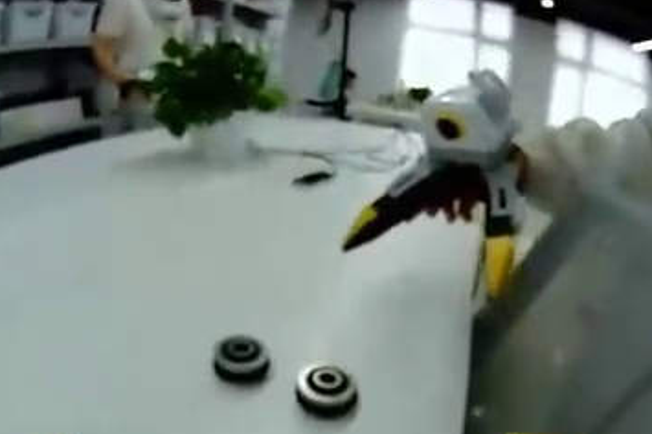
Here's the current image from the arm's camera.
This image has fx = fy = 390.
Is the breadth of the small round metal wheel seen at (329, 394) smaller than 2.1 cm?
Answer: no
